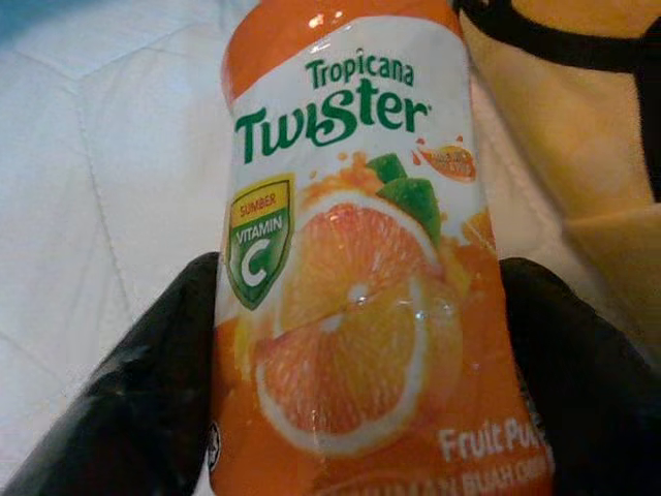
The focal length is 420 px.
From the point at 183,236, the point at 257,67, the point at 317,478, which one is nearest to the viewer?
the point at 317,478

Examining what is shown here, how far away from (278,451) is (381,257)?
0.108 feet

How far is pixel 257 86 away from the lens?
3.39 inches

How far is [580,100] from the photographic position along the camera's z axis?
10.0 centimetres

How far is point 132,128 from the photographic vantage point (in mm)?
141

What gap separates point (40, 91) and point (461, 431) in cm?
17.5

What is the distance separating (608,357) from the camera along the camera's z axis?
0.210 ft

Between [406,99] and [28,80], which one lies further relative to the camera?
[28,80]

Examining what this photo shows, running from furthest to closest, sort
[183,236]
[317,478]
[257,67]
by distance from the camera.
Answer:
[183,236] → [257,67] → [317,478]

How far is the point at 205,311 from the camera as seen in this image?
0.077m

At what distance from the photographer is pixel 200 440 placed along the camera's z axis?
0.069 metres

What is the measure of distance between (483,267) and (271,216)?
3.9cm

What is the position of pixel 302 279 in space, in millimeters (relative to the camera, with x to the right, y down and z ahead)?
(-5, 6, 68)

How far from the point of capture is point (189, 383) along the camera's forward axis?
2.70 inches

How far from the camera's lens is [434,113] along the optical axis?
8.1cm

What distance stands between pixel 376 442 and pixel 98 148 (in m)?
0.132

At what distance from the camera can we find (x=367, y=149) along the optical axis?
2.91 inches

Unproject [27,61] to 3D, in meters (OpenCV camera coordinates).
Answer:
(-0.113, -0.068, 0.158)

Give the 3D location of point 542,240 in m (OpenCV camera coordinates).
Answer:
(0.057, -0.001, 0.112)

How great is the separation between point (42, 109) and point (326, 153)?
0.131 meters

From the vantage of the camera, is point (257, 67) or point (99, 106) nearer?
point (257, 67)

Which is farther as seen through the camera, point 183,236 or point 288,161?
point 183,236

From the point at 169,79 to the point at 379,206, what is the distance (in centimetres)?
11.0
